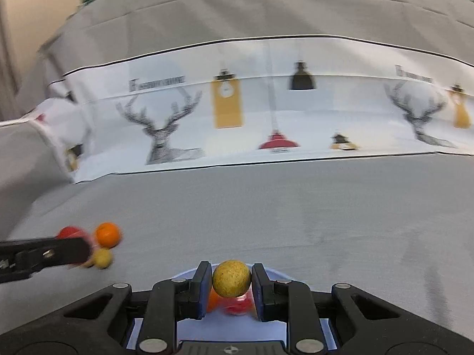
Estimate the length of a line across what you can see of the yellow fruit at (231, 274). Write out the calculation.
Physical size ~ 1.9 cm
Opposite edges: (231, 260), (231, 297)
Apparent size = 297 - 260 = 37 px
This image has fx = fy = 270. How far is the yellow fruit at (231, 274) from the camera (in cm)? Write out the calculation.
Depth = focal length * physical size / apparent size = 270 * 1.9 / 37 = 13.9 cm
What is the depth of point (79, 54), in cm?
49.3
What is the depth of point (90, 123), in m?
0.546
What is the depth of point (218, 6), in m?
0.461
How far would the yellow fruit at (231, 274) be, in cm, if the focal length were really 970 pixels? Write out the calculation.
Depth = focal length * physical size / apparent size = 970 * 1.9 / 37 = 49.8 cm
